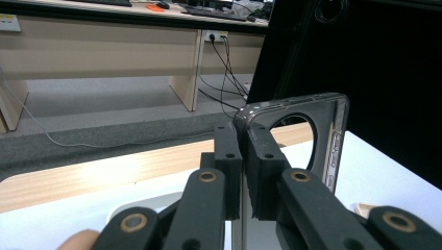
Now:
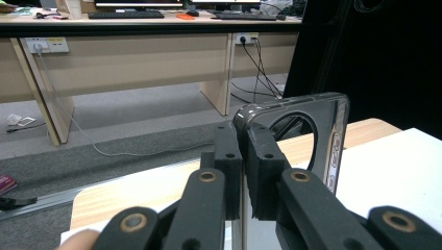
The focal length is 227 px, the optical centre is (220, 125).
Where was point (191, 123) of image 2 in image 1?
[156, 117]
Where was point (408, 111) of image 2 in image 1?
[354, 117]
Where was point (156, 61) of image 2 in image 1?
[121, 51]
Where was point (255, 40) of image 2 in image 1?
[224, 38]
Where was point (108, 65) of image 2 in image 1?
[68, 50]
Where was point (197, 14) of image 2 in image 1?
[168, 6]
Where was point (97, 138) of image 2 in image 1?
[52, 127]
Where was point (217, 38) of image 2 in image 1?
[186, 33]
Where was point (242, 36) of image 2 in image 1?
[211, 34]
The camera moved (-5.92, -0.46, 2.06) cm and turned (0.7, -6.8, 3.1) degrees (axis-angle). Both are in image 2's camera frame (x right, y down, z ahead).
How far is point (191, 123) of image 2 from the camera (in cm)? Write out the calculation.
Same point in image 1: (156, 117)
Lens distortion: small
With the camera's turn undone = (156, 117) rotated by (-0.7, 6.8, -3.1) degrees = (184, 123)
Disparity in x = 184 - 191 = -7 px, too small to triangulate
Depth: about 182.4 cm
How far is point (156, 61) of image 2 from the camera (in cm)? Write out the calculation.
Same point in image 1: (121, 51)
Lens distortion: small
With the camera's turn undone = (121, 51) rotated by (-0.7, 6.8, -3.1) degrees = (148, 62)
Disparity in x = 148 - 156 = -8 px, too small to triangulate
Depth: about 149.7 cm
